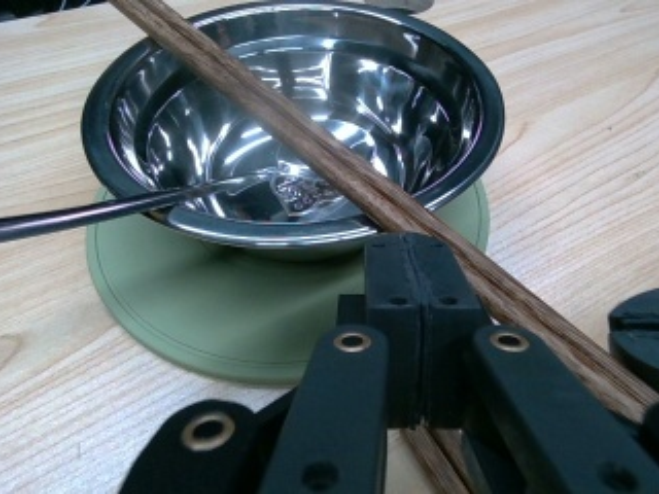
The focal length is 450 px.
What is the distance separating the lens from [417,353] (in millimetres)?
67

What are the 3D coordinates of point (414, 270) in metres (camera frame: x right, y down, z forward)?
(0.015, 0.004, 0.077)

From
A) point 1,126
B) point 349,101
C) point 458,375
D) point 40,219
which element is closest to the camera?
point 458,375

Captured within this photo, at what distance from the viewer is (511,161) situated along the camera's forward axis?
0.204 m

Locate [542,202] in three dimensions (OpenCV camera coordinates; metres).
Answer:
(0.092, -0.019, 0.188)

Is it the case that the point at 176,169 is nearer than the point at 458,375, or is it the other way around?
the point at 458,375

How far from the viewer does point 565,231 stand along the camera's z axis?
0.583 feet

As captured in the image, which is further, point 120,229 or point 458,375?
point 120,229

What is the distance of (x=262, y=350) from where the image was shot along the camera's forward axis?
145 mm

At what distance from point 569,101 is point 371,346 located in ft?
0.760

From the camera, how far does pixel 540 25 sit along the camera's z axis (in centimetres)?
28.8

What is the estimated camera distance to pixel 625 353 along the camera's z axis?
0.254ft

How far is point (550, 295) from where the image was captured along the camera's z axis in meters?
0.159

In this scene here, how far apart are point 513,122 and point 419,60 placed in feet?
0.239

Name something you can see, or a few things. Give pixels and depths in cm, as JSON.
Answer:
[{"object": "wooden stick", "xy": [334, 171], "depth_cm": 11.3}, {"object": "round green mat", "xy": [178, 309], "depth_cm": 15.5}, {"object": "steel bowl", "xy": [178, 124], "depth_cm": 17.5}, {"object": "thin metal handle", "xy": [54, 219], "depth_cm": 9.2}]

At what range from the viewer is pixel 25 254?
0.579 ft

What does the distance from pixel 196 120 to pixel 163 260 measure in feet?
0.191

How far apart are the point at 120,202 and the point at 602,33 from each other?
0.315 meters
